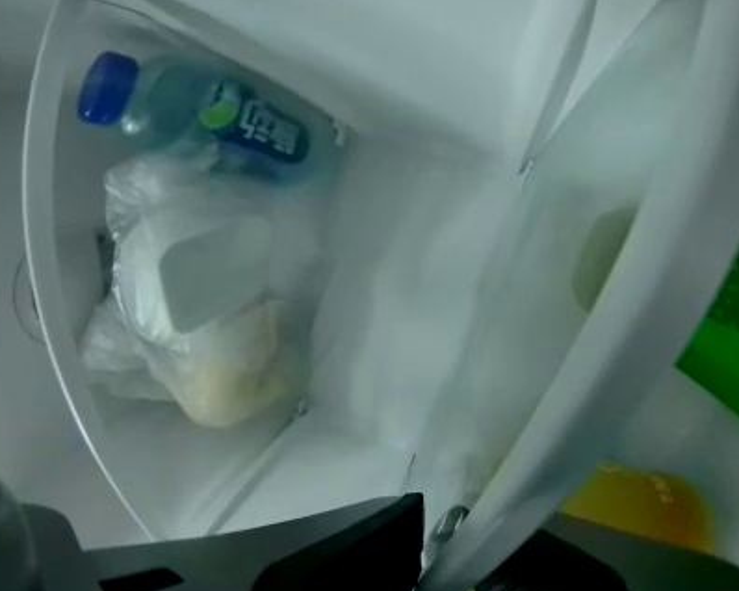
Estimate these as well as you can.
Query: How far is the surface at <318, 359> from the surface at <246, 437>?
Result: Somewhere around 15.1 cm.
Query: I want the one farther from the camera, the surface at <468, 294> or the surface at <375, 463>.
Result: Probably the surface at <375, 463>.
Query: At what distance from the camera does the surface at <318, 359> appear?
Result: Around 41.4 cm.
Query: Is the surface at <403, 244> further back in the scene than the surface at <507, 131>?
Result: Yes
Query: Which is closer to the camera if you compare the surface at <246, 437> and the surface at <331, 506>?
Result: The closer one is the surface at <331, 506>.
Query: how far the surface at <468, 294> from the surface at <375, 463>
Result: Roughly 27.0 cm.
